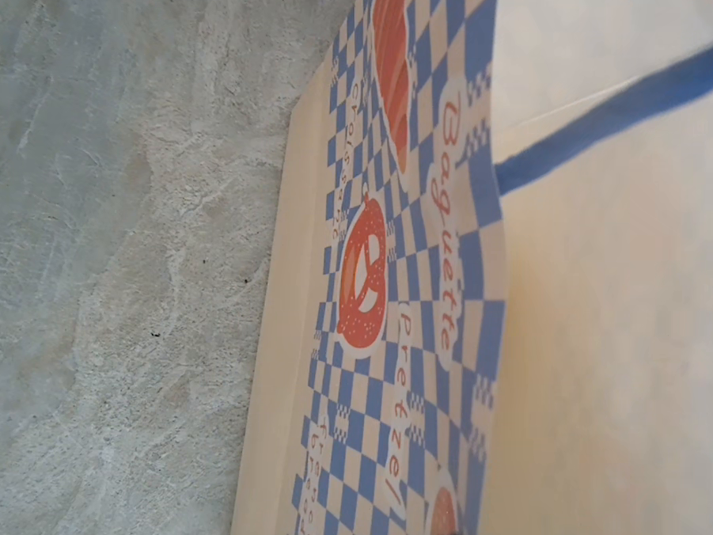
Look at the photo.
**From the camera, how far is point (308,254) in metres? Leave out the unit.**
0.243

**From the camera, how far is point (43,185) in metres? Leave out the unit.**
0.334

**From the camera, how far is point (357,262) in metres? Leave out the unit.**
0.170

